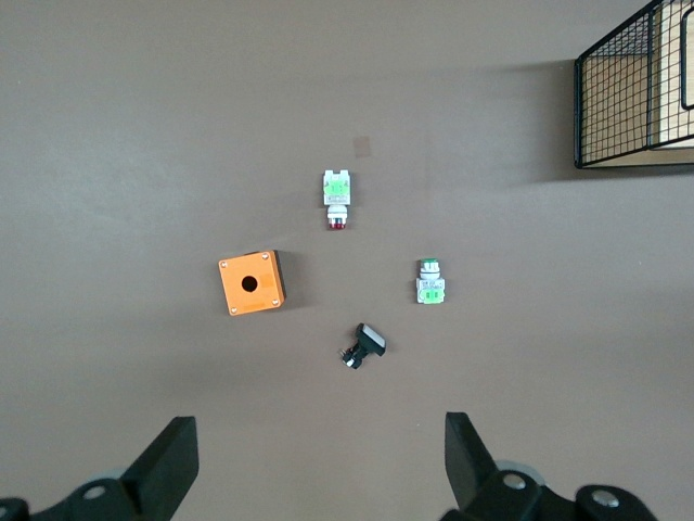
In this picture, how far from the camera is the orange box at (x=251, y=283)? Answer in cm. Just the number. 57.6
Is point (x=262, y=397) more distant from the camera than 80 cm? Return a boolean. False
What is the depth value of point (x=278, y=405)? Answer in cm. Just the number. 65.0
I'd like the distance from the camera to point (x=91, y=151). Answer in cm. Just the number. 61.2
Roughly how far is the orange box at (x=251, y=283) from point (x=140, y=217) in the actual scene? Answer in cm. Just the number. 20.6
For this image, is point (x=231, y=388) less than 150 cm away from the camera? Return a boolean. True
